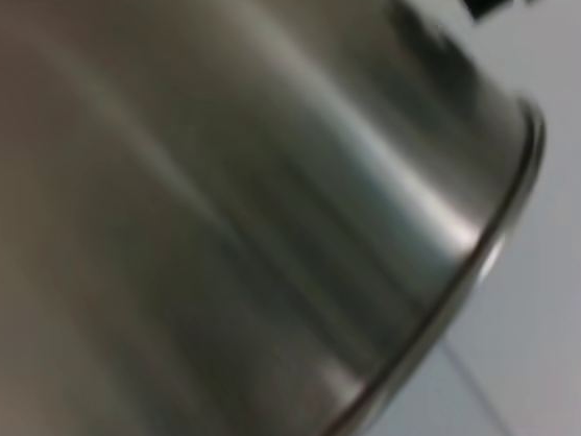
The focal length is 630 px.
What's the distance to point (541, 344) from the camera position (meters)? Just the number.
0.815
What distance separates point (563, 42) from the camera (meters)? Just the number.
0.655
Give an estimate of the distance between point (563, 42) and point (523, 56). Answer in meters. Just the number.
0.043
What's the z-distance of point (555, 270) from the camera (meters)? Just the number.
0.765
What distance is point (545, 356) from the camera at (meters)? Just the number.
0.819
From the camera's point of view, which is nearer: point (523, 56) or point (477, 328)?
point (523, 56)
